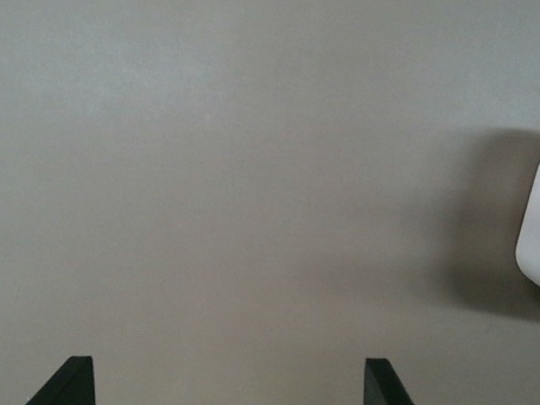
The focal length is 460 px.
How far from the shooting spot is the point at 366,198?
630mm

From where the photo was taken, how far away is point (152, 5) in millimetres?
591

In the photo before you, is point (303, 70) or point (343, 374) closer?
point (303, 70)

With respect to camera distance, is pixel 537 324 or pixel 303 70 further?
pixel 537 324

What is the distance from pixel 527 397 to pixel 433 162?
14.88 inches

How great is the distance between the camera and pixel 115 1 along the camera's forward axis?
23.24 inches

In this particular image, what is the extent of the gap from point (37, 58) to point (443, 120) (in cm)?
54.4

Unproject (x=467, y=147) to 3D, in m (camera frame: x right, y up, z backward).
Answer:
(0.262, 0.073, -0.619)

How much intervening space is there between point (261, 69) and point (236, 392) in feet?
1.516

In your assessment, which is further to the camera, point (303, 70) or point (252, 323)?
point (252, 323)

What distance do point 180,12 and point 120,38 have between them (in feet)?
0.284

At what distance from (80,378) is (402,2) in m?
0.593

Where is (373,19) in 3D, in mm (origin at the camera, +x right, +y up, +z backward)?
(132, 234, -594)

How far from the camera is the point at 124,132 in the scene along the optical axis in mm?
616

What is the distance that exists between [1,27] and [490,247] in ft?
2.367

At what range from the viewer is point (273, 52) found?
23.63 inches

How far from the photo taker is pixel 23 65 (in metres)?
0.603

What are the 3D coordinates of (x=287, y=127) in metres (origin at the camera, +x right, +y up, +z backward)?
(0.023, 0.099, -0.615)

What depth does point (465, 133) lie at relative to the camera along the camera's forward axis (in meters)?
0.616

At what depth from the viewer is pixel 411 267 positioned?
2.114 ft

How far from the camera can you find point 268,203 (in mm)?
631
